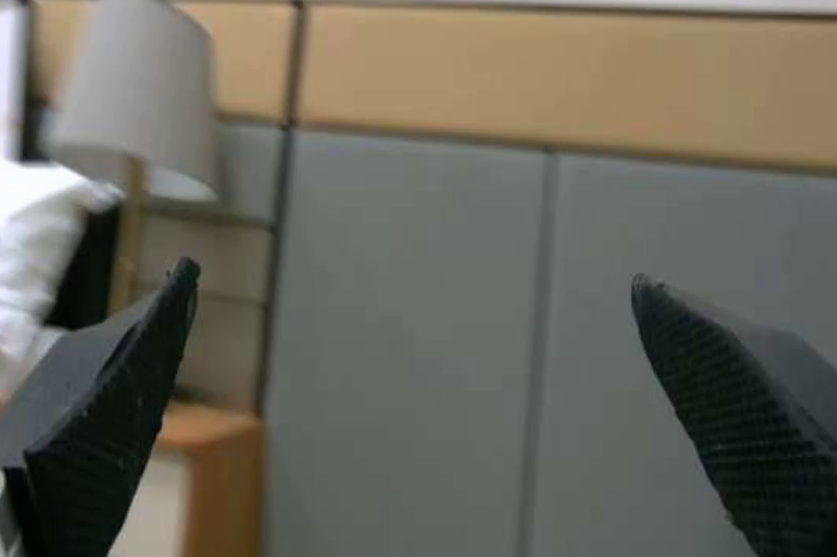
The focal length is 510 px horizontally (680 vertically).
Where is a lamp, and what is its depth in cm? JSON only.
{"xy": [132, 127], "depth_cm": 83.0}
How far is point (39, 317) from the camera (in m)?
0.984
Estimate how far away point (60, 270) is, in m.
1.045
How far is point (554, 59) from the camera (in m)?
0.983
